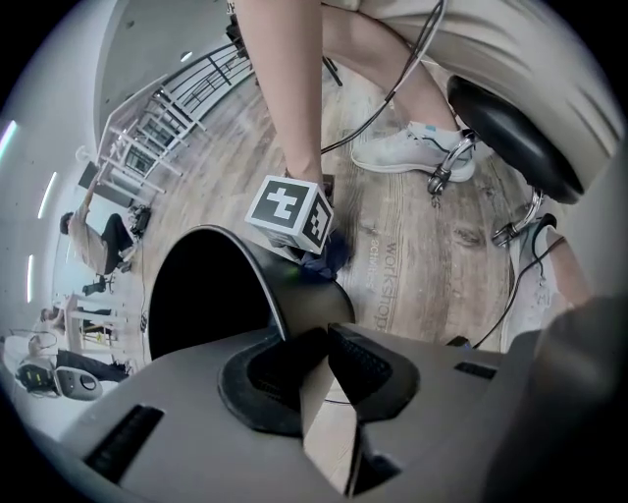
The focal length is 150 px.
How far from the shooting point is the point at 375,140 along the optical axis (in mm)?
330

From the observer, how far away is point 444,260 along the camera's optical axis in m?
0.25

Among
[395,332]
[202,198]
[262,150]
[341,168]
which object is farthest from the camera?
[202,198]

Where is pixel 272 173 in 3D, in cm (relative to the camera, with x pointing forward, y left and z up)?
(48.2, 15.3, 27.4)

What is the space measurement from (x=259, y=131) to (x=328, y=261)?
2.670 feet

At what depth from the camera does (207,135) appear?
106.4cm

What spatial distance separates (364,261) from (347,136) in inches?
16.89

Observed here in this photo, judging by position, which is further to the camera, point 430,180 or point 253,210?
point 430,180

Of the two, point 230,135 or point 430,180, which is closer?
point 430,180

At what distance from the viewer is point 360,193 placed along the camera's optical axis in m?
0.35

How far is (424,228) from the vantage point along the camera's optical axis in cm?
27.7

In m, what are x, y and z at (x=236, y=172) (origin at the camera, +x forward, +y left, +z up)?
(0.574, 0.351, 0.349)

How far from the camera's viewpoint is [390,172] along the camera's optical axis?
0.34 m

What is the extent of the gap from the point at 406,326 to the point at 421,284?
0.287 feet

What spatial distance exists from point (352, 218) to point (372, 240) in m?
0.07

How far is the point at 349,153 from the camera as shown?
15.62 inches

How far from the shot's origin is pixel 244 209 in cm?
47.5

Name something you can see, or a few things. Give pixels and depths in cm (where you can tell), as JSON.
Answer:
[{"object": "stool", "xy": [510, 139]}, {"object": "cloth", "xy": [332, 254], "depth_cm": 29.9}]
